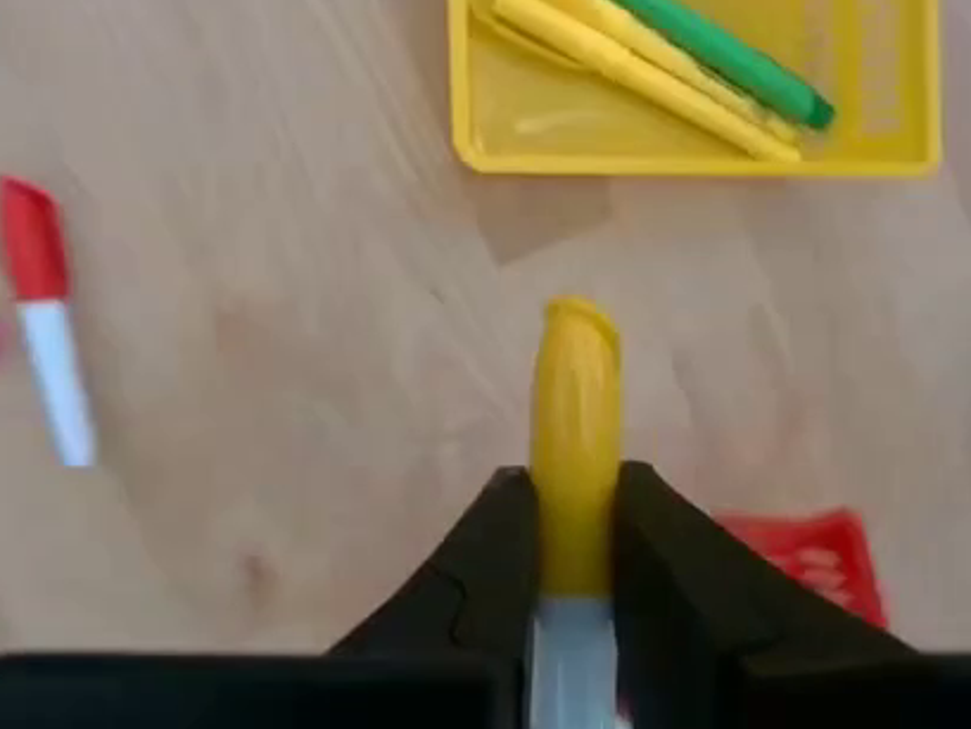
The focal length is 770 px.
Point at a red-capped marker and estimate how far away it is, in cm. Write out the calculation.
Position in the image: (24, 205)
Edge pixels: (23, 182), (70, 466)
Size in pixels = sqrt((70 - 23)^2 + (466 - 182)^2) = 288 px
Actual size: about 8.6 cm
Depth = focal length * actual size / size in pixels = 770 * 8.6 / 288 = 23.0 cm
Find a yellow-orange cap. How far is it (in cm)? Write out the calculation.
Position in the image: (573, 447)
Edge pixels: (534, 445), (619, 449)
Size in pixels = sqrt((619 - 534)^2 + (449 - 445)^2) = 85 px
Actual size: about 1.1 cm
Depth = focal length * actual size / size in pixels = 770 * 1.1 / 85 = 10.0 cm
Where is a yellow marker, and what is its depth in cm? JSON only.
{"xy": [668, 60], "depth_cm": 26.5}
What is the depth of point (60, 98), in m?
0.23
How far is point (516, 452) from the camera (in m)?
0.28
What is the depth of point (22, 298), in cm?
22.4
